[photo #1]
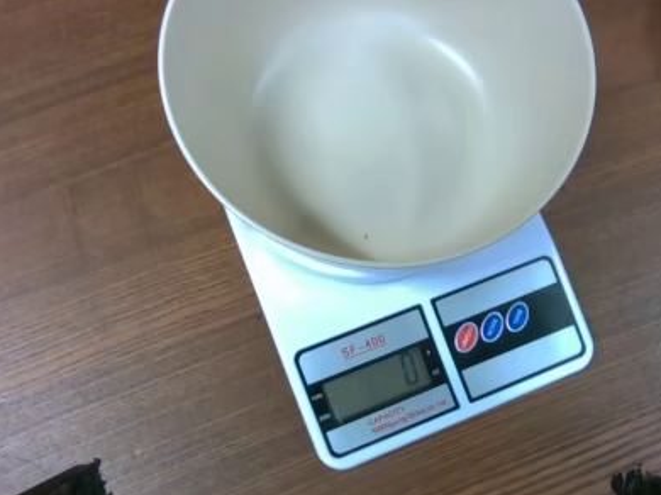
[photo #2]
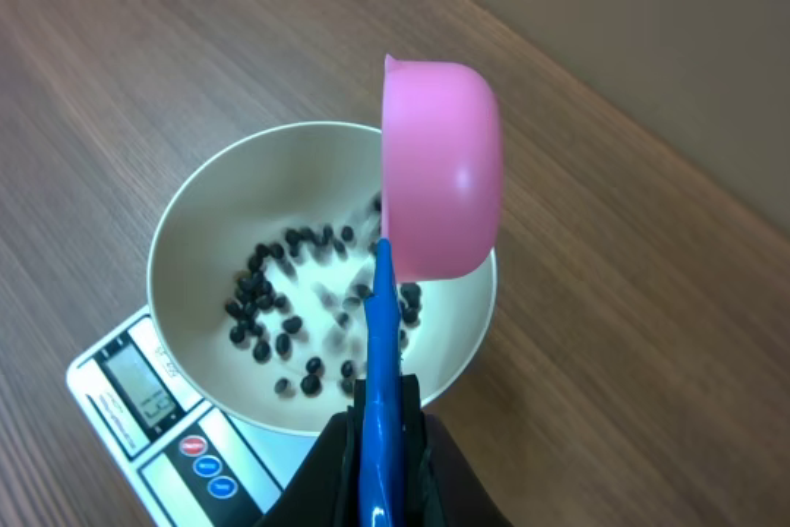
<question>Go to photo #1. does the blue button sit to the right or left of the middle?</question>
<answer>right</answer>
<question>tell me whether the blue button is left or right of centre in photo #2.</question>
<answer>left</answer>
